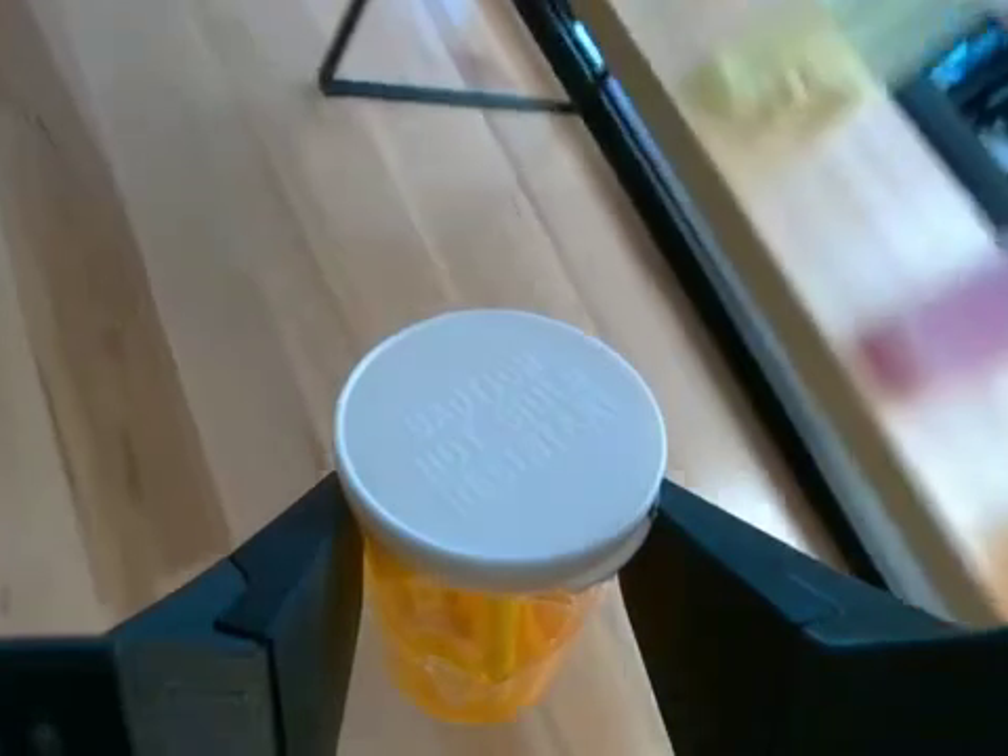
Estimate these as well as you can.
Prompt: Measured from the camera's view, what's the offset of the pink bottle at <927, 343> from the white cap at <502, 448> in left/right, up/down and forward/back?
Response: 12.5 centimeters to the right / 1.9 centimeters up / 9.6 centimeters forward

Prompt: Is the white cap at <502, 448> narrow enough for gripper fingers that max out at 2 centimeters?
Response: no

